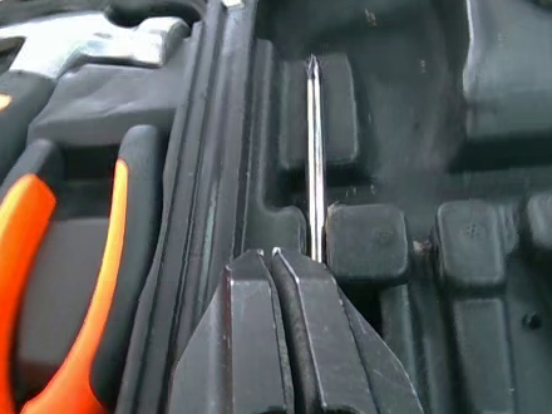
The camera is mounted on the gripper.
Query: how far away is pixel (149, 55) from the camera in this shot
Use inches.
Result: 6.6 in
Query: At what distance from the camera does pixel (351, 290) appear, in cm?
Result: 10.8 cm
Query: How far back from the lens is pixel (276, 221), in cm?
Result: 12.0 cm
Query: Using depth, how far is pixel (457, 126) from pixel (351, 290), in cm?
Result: 5.5 cm
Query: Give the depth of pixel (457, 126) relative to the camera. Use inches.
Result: 5.3 in
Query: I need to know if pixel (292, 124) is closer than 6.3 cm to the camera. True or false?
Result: false
